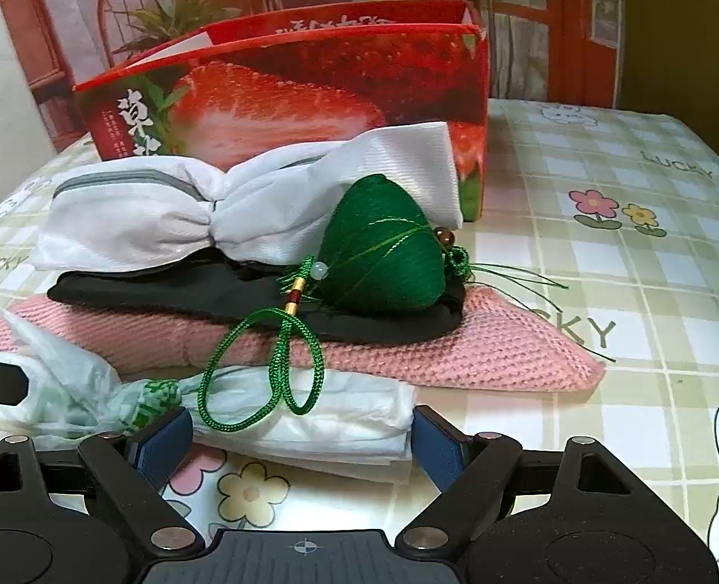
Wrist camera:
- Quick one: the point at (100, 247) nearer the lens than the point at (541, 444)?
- no
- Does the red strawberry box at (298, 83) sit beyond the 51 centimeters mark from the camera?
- no
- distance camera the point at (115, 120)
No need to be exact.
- The distance between the lens and the point at (115, 120) is 28 centimeters.
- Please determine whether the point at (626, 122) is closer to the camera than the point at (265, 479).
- no
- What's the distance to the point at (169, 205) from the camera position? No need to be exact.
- Seen from the camera, the point at (169, 205) lies at a depth of 24 centimeters.
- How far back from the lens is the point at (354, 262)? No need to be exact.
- The estimated depth of the point at (354, 262) from the camera is 17 centimeters.
